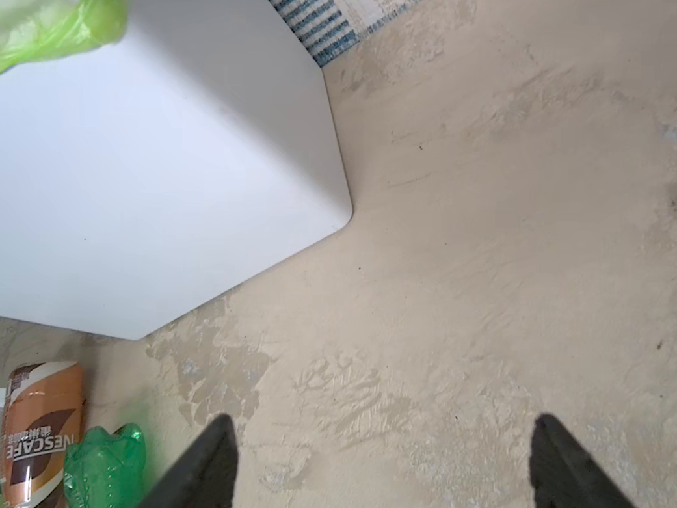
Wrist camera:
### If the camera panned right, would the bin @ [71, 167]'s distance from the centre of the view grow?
yes

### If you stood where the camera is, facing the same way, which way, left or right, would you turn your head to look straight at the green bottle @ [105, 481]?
left

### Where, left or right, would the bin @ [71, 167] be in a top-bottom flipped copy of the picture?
left

